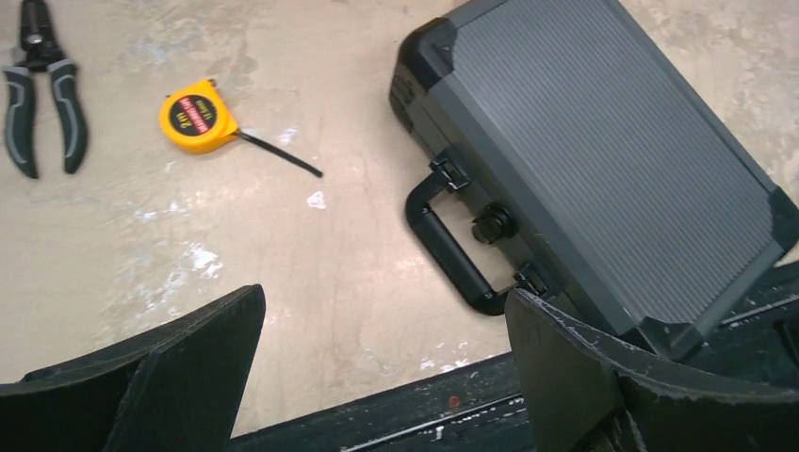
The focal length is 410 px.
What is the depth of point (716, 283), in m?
0.31
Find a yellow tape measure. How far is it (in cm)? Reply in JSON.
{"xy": [198, 122], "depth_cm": 35.4}
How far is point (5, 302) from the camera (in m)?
0.32
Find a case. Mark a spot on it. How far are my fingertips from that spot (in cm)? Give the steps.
Where the fingertips would meet: at (384, 295), depth ≈ 14.8 cm
Case: at (633, 212), depth ≈ 31.7 cm
Ahead = object depth - fingertip depth = 31.7 - 14.8 = 16.9 cm
Right of the fingertips ≈ 18.7 cm
Down from the fingertips ≈ -3.7 cm
Total distance = √(ahead² + right² + down²) = √(16.9² + 18.7² + (-3.7)²) = 25.5 cm
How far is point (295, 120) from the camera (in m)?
0.39
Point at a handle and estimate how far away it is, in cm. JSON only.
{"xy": [62, 70], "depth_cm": 35.5}
